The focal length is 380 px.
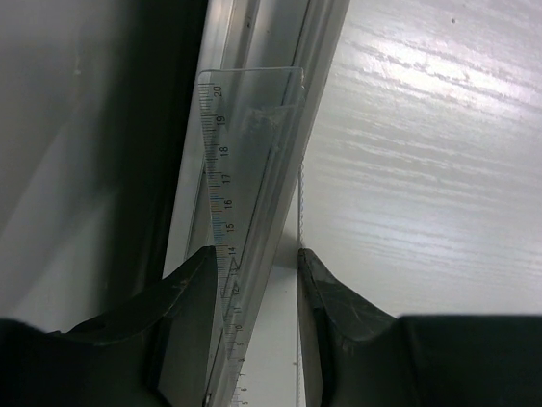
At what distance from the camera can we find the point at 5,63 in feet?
0.435

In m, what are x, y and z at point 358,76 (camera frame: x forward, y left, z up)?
(0.125, -0.029, 0.042)

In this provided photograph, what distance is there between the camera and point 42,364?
0.041 m

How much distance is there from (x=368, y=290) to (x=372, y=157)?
0.198 feet

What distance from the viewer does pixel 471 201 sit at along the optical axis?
0.148 m

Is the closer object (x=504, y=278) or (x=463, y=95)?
(x=463, y=95)

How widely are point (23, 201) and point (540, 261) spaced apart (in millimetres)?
225

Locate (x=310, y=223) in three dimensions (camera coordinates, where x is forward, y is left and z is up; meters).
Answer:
(0.147, -0.015, -0.008)

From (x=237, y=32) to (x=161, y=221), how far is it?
0.326 feet

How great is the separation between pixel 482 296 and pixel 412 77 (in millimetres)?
107

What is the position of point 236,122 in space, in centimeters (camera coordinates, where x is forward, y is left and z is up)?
(13.1, 1.2, 2.8)

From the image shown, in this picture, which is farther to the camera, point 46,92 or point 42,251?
point 42,251

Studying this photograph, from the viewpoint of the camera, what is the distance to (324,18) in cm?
11.9

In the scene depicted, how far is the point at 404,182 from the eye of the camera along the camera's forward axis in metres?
0.142

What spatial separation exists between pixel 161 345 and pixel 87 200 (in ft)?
0.412

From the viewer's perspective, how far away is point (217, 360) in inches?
6.71

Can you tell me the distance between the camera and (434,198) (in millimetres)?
146

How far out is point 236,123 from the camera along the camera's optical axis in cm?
13.1

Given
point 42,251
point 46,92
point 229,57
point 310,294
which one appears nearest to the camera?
point 310,294

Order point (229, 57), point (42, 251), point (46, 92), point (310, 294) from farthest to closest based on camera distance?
point (42, 251) > point (46, 92) > point (229, 57) > point (310, 294)

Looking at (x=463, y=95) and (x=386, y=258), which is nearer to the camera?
(x=463, y=95)

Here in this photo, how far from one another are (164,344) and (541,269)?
169mm

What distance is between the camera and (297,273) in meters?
0.142
